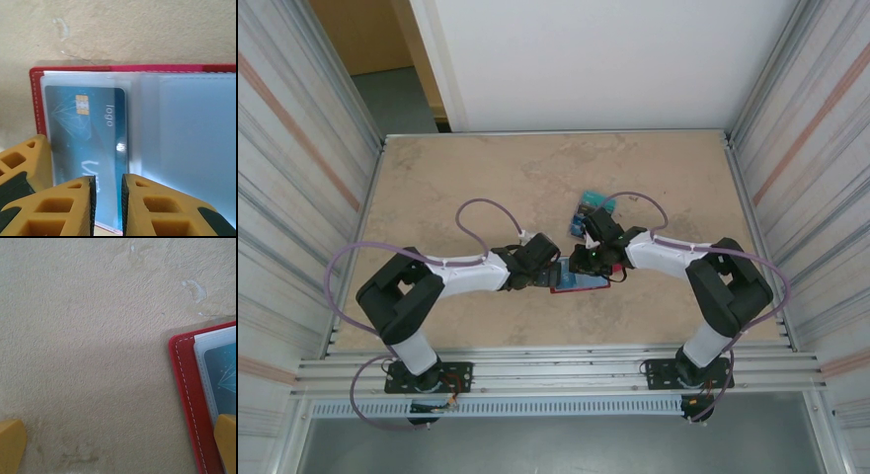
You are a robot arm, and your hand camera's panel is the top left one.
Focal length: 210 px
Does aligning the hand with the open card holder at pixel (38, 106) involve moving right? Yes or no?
no
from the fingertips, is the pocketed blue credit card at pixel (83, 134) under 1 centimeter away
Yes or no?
no
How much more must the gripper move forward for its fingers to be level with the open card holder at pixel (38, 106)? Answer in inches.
~2 inches
